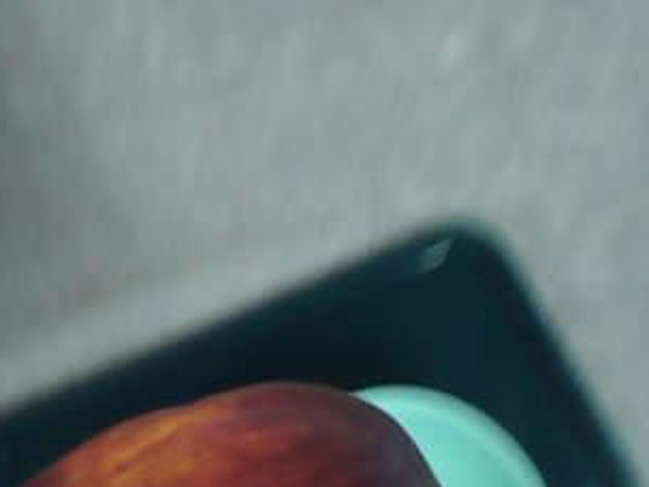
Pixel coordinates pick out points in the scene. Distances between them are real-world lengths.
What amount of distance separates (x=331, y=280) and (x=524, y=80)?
158 millimetres

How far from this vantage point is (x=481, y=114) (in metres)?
0.501

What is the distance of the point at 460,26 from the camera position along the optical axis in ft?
1.691

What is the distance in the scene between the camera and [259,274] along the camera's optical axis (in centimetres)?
43.0

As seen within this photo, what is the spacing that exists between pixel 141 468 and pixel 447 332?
355mm

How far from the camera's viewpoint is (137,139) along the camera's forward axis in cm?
43.4

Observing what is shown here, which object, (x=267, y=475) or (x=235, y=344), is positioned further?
(x=235, y=344)

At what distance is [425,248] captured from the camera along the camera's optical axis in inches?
18.22

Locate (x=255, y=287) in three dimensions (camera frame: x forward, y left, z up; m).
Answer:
(0.428, 0.031, -0.019)

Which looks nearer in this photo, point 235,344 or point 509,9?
point 235,344

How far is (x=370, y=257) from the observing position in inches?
17.78

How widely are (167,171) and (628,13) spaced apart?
0.277 m

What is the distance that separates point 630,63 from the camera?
0.544m

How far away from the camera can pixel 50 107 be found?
42.5cm

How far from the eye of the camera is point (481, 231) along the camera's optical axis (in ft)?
1.561

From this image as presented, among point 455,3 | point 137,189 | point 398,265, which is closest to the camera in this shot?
point 137,189

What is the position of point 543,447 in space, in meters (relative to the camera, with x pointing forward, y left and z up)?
(0.448, -0.099, -0.093)

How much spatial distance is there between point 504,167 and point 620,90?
87 millimetres

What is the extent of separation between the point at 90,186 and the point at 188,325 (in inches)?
2.94

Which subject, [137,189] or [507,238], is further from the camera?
[507,238]

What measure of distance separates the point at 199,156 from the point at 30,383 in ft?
0.424

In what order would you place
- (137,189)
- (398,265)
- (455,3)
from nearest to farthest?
(137,189) < (398,265) < (455,3)

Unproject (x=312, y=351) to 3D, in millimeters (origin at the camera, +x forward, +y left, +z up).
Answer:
(426, 5, -47)
